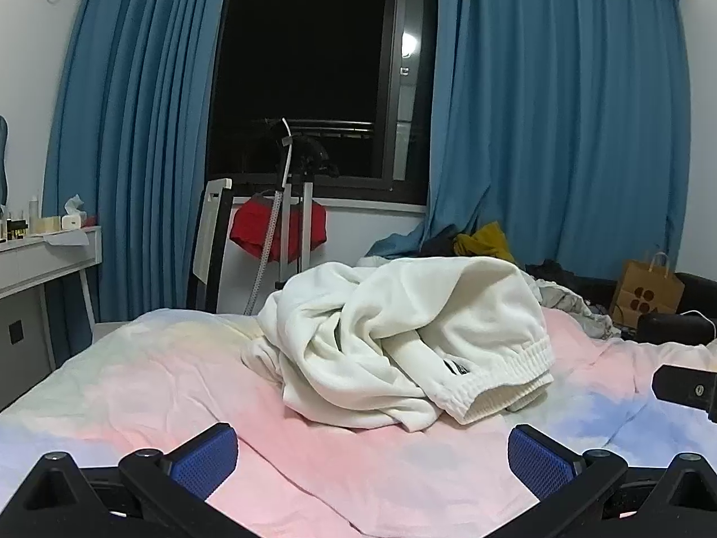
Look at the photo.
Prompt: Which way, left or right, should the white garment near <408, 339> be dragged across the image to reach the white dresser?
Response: Left

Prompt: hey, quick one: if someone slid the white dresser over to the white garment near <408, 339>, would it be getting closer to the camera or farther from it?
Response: Closer

